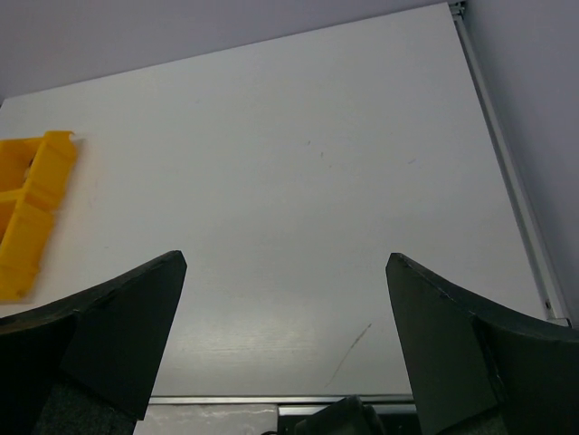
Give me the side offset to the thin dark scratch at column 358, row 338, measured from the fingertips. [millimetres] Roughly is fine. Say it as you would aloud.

eighty-seven millimetres to the right

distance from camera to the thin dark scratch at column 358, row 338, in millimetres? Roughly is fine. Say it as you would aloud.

four hundred seventy-one millimetres

